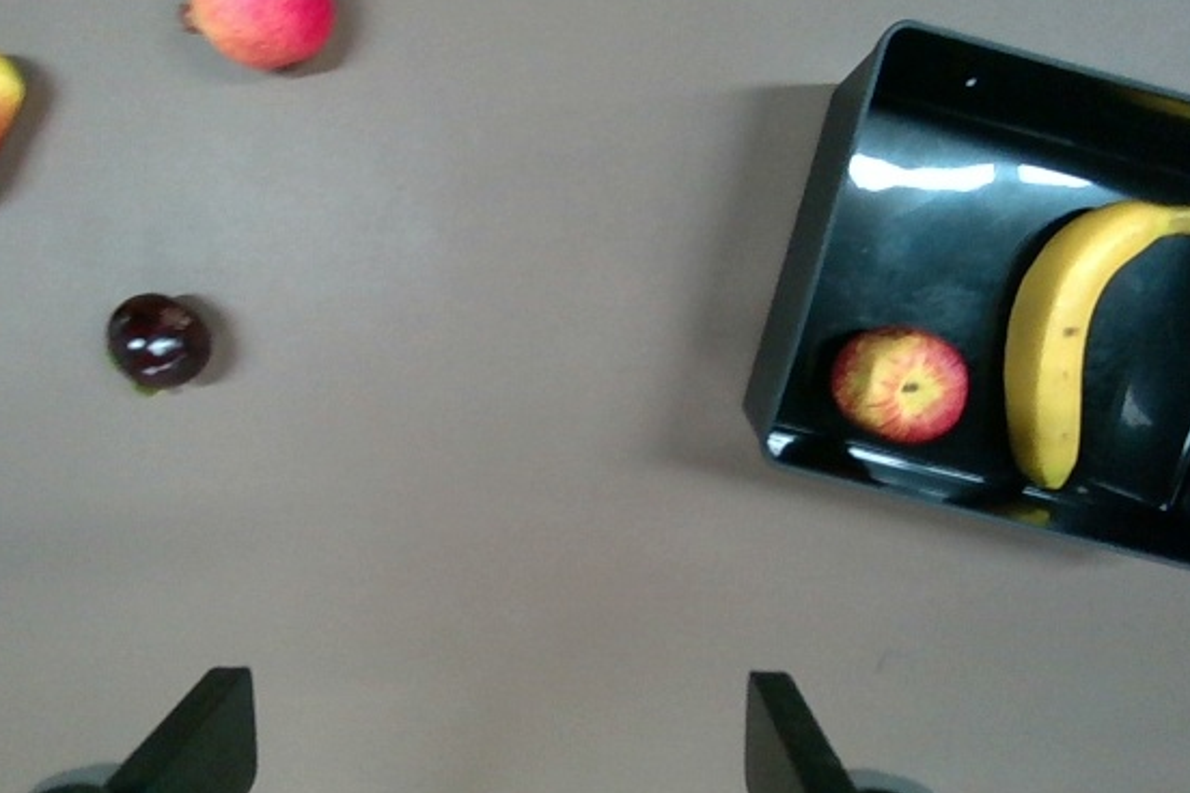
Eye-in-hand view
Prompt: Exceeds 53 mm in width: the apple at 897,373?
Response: Yes

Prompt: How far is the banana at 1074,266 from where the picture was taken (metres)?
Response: 0.500

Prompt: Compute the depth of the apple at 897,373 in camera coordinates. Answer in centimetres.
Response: 48.6

